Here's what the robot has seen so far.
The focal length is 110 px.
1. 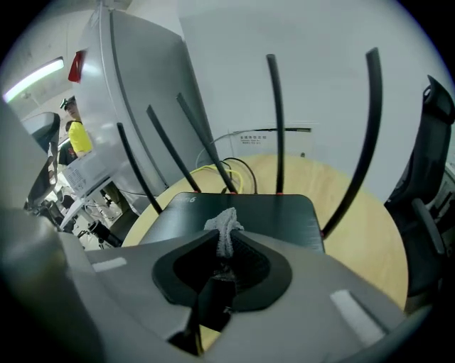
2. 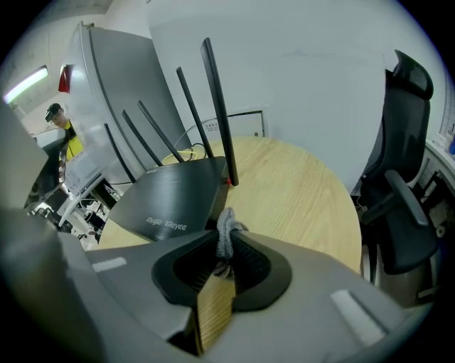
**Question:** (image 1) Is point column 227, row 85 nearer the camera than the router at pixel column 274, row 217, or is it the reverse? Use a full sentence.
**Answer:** In the depth comparison of point column 227, row 85 and the router at pixel column 274, row 217, the closer one is the router at pixel column 274, row 217.

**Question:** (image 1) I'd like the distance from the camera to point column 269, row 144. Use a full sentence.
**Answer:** The distance between the lens and point column 269, row 144 is 350 millimeters.

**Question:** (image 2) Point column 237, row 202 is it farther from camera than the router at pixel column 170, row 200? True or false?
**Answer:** true

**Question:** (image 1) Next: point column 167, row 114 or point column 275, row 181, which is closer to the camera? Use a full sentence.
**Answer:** In the comparison between point column 167, row 114 and point column 275, row 181, the closer to the camera is point column 275, row 181.

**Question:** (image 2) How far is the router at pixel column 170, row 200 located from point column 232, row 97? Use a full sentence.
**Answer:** The router at pixel column 170, row 200 and point column 232, row 97 are 395 millimeters apart.

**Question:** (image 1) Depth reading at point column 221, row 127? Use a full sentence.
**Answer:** As far as I can tell, point column 221, row 127 is 421 millimeters from the camera.

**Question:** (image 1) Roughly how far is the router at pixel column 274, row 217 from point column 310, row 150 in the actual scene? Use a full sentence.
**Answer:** The actual distance between the router at pixel column 274, row 217 and point column 310, row 150 is close to 301 millimeters.

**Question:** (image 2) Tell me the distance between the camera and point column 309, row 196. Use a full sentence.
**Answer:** Relative to the camera, point column 309, row 196 sits at a depth of 135 millimeters.

